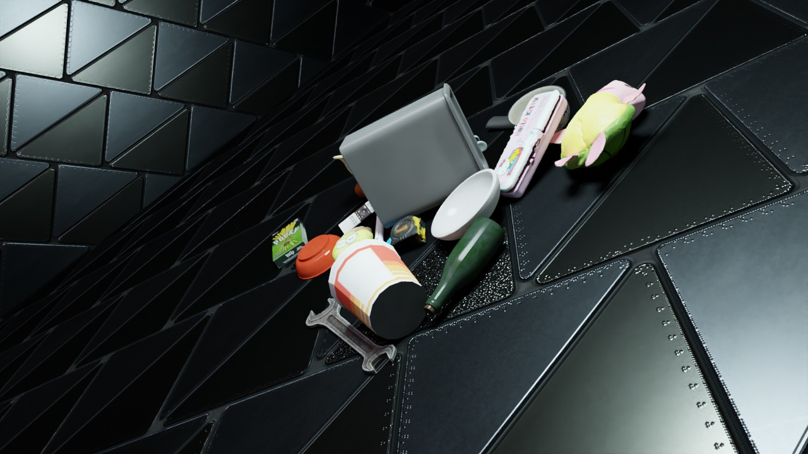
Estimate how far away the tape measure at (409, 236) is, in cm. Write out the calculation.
Opposite edges: (407, 215), (407, 250)
Real size across the view ≈ 6.3 cm
Apparent size = 250 - 215 = 35 px
Focal length ≈ 580 px
Depth = focal length × real size / apparent size = 580 × 6.3 / 35 = 104.4 cm
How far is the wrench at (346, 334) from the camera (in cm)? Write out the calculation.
Opposite edges: (307, 316), (377, 371)
Real size across the view ≈ 14.3 cm
Apparent size = √((377 - 307)² + (371 - 316)²) = 89 px
Depth = focal length × real size / apparent size = 580 × 14.3 / 89 = 93.2 cm
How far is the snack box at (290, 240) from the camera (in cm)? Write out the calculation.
Opposite edges: (272, 256), (306, 232)
Real size across the view ≈ 9.8 cm
Apparent size = √((306 - 272)² + (256 - 232)²) = 42 px
Depth = focal length × real size / apparent size = 580 × 9.8 / 42 = 135.3 cm
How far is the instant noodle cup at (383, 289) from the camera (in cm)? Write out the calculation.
Opposite edges: (341, 253), (419, 326)
Real size across the view ≈ 16.1 cm
Apparent size = √((419 - 341)² + (326 - 253)²) = 107 px
Depth = focal length × real size / apparent size = 580 × 16.1 / 107 = 87.3 cm
